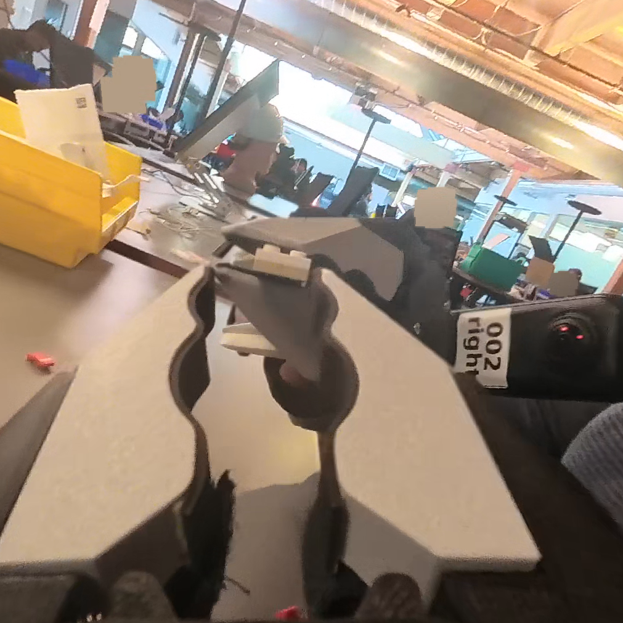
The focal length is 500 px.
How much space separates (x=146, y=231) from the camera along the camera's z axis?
72.2cm

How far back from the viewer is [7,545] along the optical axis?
6.0 cm

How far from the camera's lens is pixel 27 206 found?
44.0 cm

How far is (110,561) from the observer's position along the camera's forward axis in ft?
0.199

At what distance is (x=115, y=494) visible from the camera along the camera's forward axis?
68 mm

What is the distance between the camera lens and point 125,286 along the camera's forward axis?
1.649 feet

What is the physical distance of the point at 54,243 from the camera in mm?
459

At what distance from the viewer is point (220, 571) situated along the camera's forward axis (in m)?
0.210
